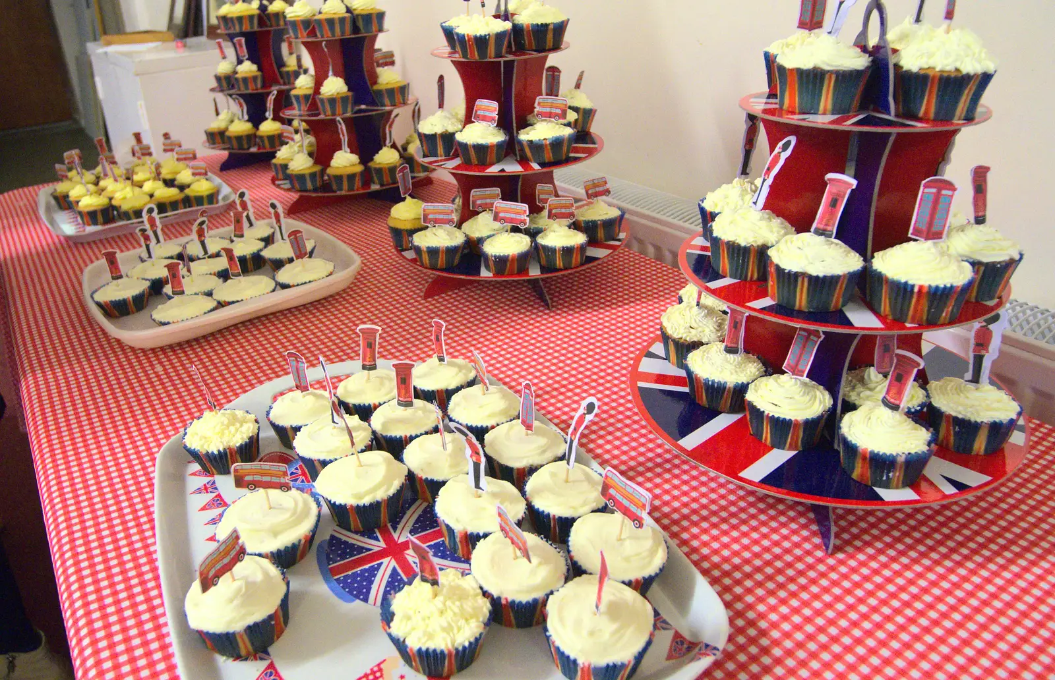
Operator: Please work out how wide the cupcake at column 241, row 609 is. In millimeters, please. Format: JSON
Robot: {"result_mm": 68}
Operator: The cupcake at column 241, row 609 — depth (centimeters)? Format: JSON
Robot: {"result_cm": 57.8}
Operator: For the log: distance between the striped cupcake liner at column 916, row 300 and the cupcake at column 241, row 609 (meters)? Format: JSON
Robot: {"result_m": 0.483}
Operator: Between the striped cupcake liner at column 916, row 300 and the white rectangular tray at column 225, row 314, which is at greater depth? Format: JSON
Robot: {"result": "white rectangular tray"}
